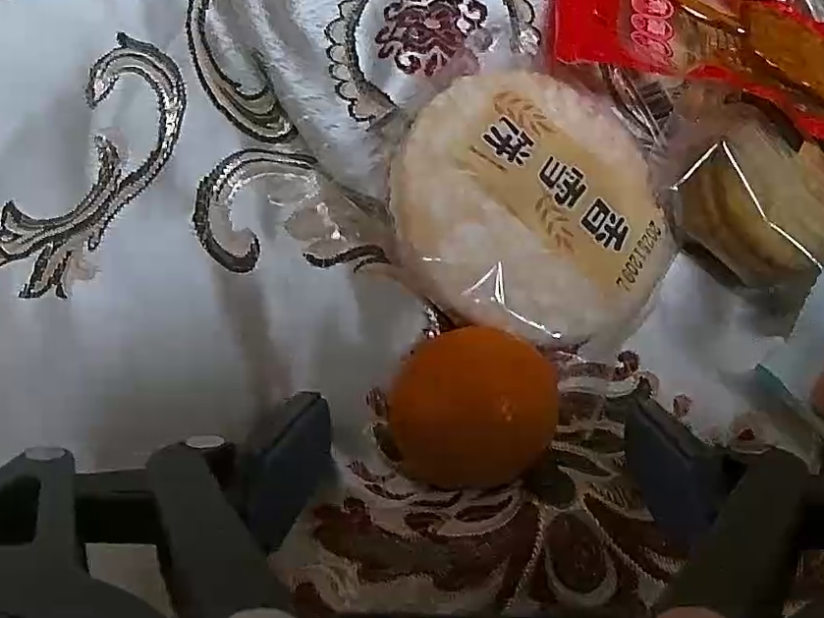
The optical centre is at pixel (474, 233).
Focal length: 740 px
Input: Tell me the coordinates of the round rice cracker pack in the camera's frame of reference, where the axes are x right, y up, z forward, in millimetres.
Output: 12, 7, 171
